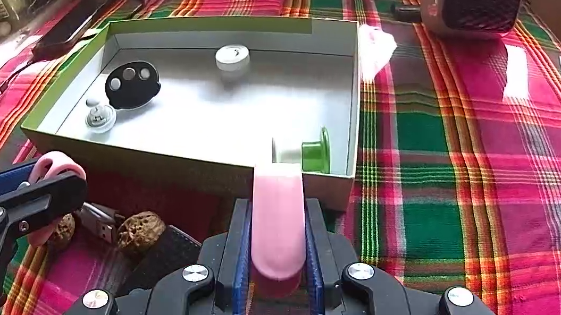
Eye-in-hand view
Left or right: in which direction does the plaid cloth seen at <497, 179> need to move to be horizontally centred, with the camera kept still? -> Left.
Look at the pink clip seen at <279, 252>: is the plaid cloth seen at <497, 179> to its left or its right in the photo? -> Right.
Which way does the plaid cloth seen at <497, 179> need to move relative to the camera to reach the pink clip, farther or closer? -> Closer.
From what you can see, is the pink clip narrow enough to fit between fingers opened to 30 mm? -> Yes.
